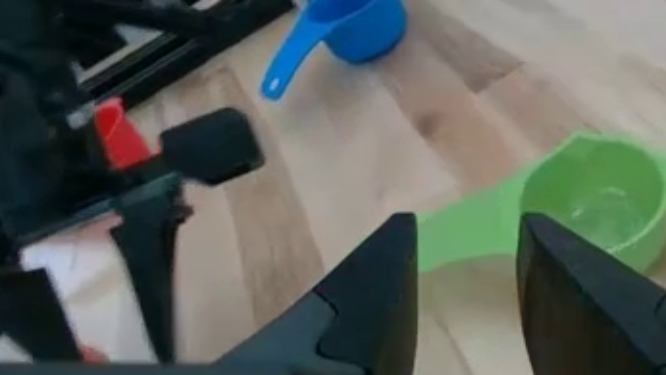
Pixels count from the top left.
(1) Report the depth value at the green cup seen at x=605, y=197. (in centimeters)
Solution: 27.7cm
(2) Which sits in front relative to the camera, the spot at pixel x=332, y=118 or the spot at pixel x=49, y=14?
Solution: The spot at pixel x=49, y=14
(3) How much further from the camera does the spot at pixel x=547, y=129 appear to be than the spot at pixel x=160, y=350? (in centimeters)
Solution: 4.6cm
